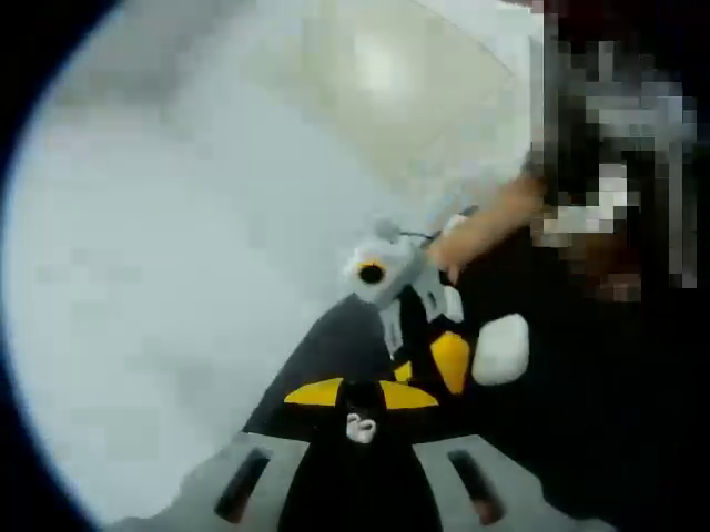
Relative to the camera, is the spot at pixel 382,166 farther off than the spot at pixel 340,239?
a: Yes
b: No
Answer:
b
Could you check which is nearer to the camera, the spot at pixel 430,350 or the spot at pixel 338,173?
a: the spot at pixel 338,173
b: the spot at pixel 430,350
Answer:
b
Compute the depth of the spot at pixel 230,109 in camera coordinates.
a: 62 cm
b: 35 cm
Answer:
a
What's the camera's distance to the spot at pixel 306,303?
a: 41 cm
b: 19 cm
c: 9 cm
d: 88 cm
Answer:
d
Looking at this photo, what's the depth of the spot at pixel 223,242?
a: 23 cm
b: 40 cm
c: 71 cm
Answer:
c
